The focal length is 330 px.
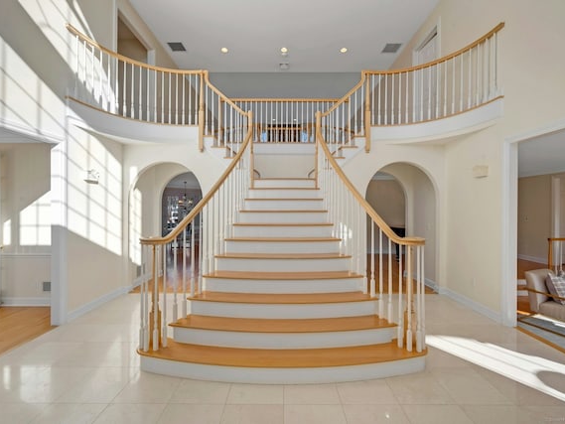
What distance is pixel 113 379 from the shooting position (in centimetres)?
281

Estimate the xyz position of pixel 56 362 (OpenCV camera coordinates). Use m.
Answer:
(-2.16, 1.44, 3.12)

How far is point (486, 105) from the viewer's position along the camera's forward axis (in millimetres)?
4453

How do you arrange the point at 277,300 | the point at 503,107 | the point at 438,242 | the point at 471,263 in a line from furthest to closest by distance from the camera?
the point at 438,242
the point at 471,263
the point at 503,107
the point at 277,300

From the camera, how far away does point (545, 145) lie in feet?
16.2

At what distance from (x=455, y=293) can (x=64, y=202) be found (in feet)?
19.6

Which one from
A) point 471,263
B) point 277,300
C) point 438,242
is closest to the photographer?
point 277,300

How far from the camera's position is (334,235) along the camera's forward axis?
173 inches

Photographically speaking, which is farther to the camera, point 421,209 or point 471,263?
point 421,209

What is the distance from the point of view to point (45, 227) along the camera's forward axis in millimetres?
4996

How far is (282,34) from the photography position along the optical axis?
7.30 meters

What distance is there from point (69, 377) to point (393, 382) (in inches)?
110

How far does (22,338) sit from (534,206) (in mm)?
11852

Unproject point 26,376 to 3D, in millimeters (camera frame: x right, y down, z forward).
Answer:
(-2245, 1445, 2870)

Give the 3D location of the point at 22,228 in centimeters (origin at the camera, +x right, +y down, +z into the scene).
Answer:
(-396, 26, 499)

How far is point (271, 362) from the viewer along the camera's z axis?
2724 millimetres

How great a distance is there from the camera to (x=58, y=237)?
4.16 m

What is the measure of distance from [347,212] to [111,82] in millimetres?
4485

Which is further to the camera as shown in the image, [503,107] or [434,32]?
[434,32]

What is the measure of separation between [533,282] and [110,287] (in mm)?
6536

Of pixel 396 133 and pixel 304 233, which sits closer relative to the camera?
pixel 304 233

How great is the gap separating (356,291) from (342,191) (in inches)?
51.1

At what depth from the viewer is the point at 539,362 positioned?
3135 mm
